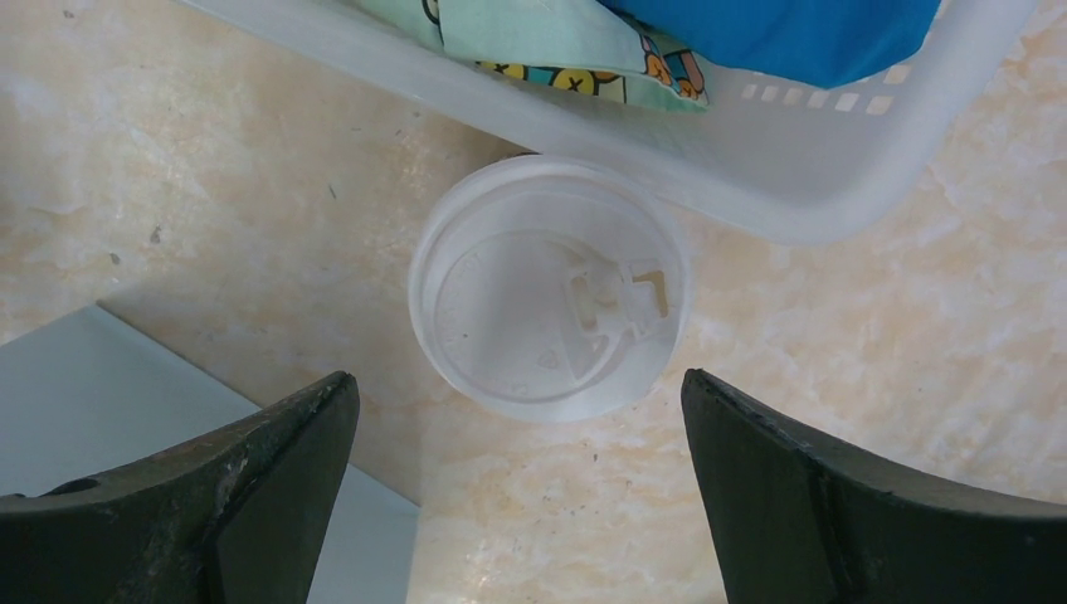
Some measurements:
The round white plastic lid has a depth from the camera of 16.1cm.
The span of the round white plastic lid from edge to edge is 8.2cm.
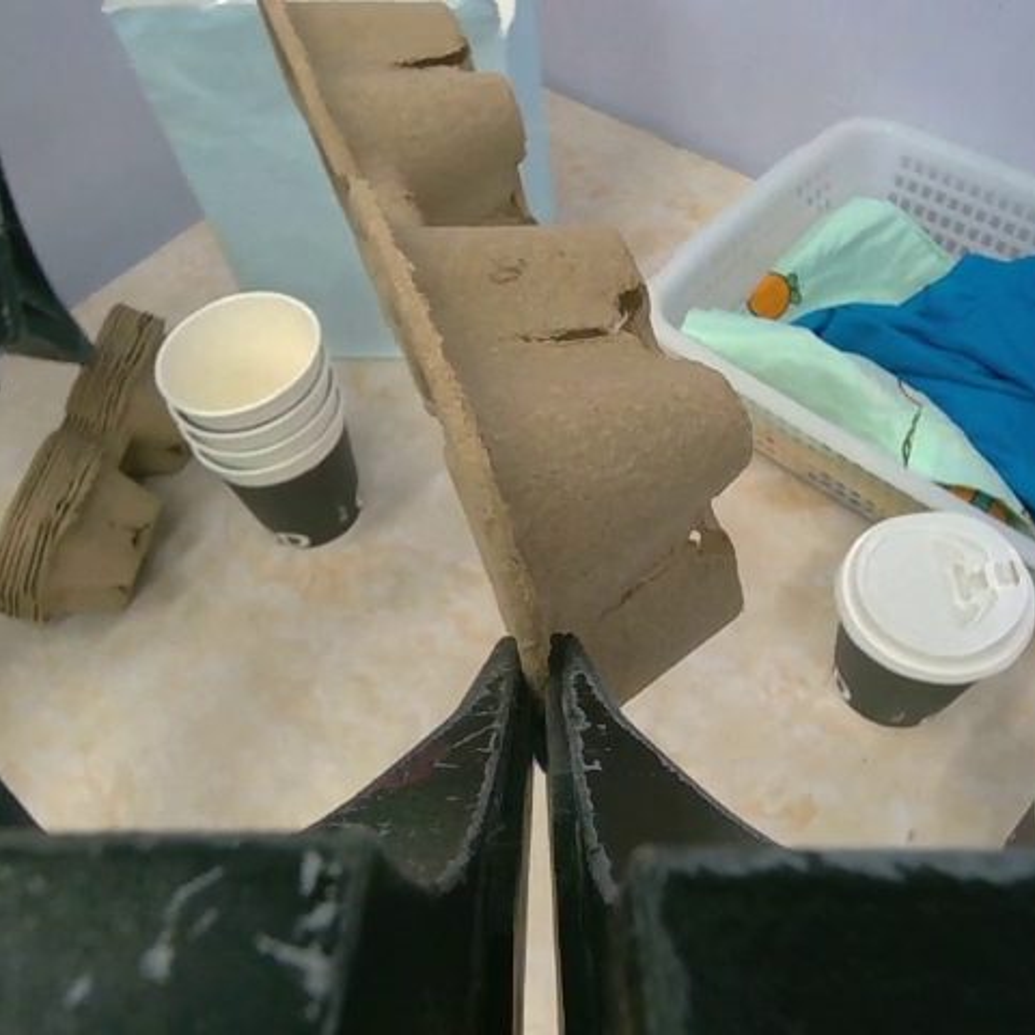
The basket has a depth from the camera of 63.1cm.
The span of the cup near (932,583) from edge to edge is 8.6cm.
